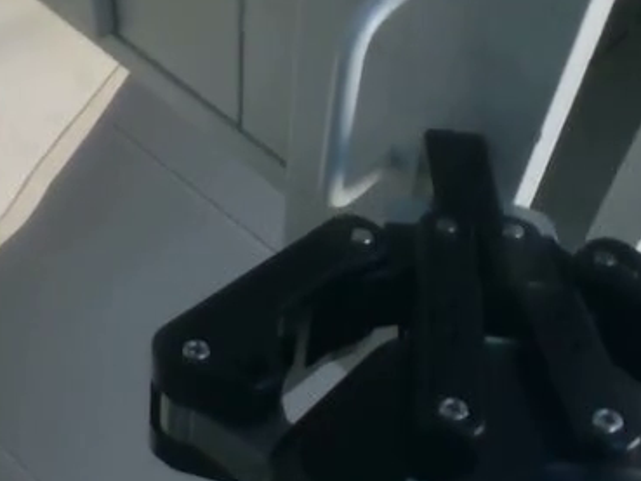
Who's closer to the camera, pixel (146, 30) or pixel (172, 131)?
Pixel (146, 30).
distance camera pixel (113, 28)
1.6 ft.
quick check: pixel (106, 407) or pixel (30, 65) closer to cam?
Pixel (30, 65).
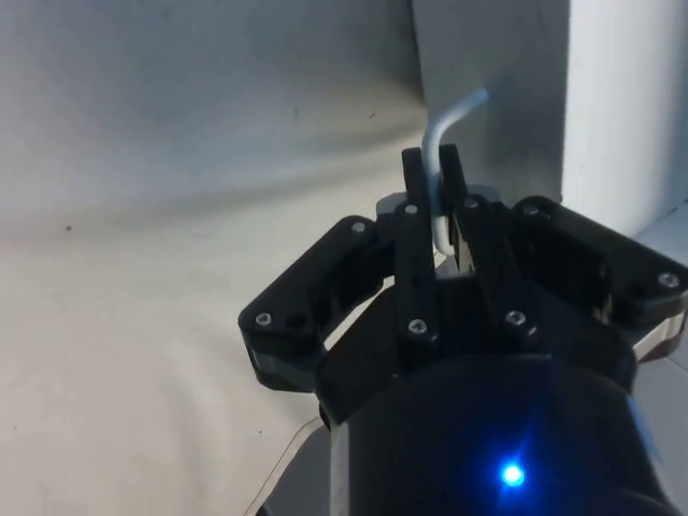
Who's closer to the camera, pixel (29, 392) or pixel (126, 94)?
Pixel (126, 94).
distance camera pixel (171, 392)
2.0 ft.
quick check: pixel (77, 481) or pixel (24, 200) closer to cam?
Pixel (24, 200).
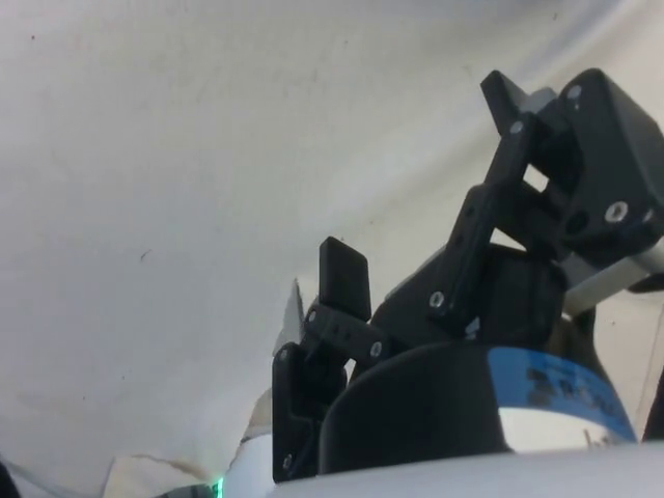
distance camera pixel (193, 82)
1.8 ft.
